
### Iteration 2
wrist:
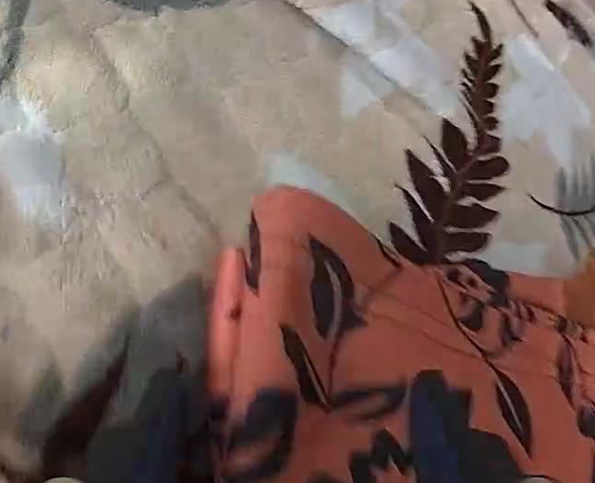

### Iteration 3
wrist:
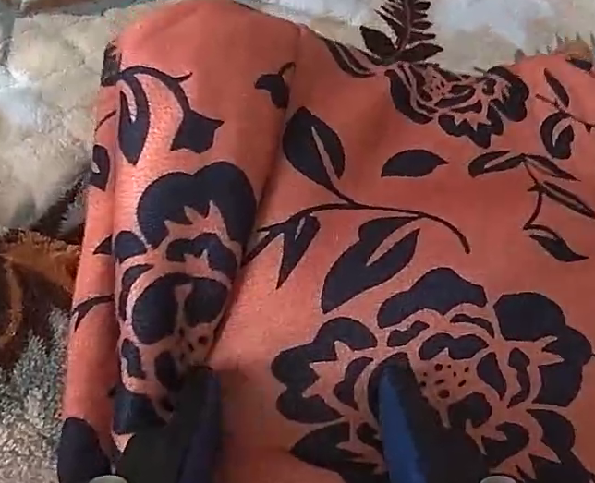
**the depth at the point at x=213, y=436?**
0.101 m

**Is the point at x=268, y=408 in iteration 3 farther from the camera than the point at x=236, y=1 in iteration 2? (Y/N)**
N

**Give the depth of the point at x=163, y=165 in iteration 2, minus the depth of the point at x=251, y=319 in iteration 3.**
0.030 m

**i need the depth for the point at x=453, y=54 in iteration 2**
0.264 m

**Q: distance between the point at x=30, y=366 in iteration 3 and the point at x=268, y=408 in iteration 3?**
0.074 m

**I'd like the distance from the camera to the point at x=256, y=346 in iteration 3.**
0.121 m

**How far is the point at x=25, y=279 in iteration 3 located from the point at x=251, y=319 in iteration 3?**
0.077 m

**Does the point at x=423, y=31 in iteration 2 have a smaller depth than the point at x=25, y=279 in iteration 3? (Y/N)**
N

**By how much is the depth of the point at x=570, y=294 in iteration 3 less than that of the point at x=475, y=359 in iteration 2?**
0.031 m

